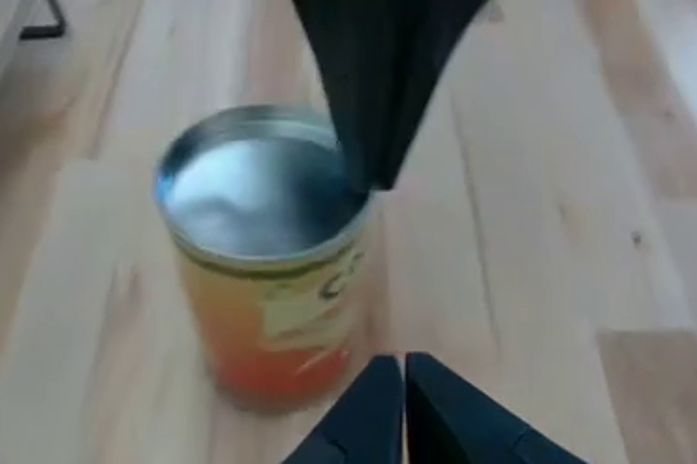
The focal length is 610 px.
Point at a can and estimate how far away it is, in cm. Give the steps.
Pixel: (260, 203)
Edges: (183, 281), (365, 226)
Apparent span = sqrt((365 - 183)^2 + (281 - 226)^2) = 190 px
Actual span: about 6.0 cm
Depth = focal length * actual span / apparent span = 610 * 6.0 / 190 = 19.3 cm
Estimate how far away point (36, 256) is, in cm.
29.1
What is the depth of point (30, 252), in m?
0.292
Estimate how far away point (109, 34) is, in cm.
38.6
